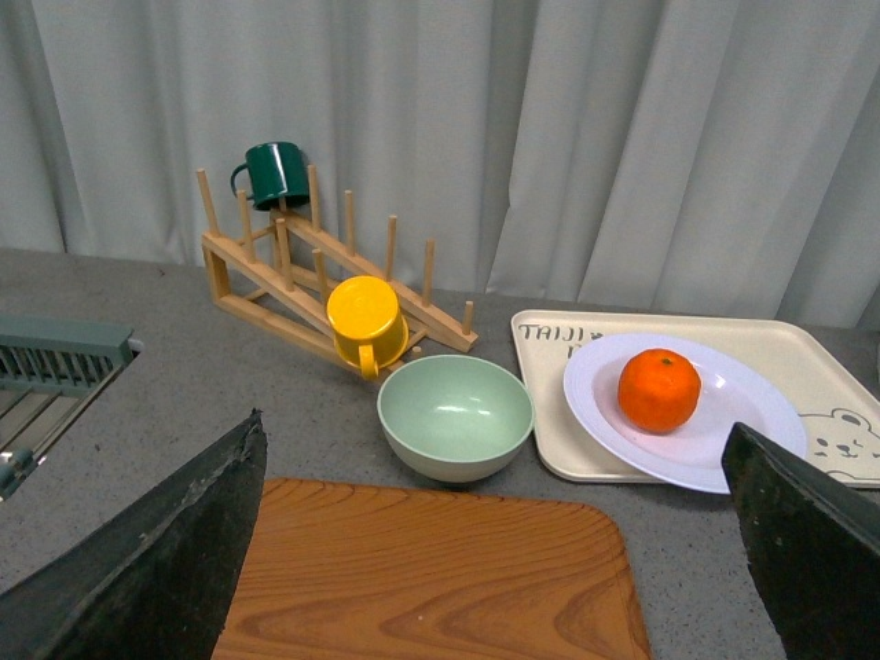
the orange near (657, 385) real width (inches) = 3
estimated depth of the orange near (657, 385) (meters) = 0.49
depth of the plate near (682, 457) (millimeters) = 512
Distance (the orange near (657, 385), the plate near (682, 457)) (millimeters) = 78
